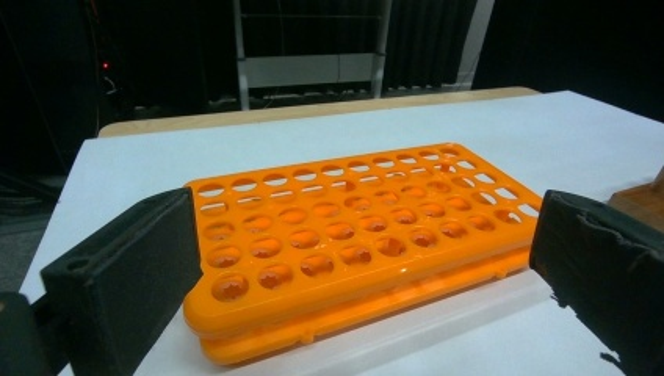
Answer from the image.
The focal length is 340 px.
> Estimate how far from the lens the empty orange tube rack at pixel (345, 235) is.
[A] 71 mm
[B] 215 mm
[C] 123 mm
B
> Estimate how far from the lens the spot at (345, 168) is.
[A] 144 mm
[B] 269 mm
B
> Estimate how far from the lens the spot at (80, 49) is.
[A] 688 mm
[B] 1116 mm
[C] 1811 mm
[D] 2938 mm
B
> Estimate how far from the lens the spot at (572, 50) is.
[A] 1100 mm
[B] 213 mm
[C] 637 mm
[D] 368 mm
A
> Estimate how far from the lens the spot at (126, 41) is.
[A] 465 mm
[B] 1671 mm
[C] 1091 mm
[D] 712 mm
B
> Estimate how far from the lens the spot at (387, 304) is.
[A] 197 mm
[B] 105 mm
A
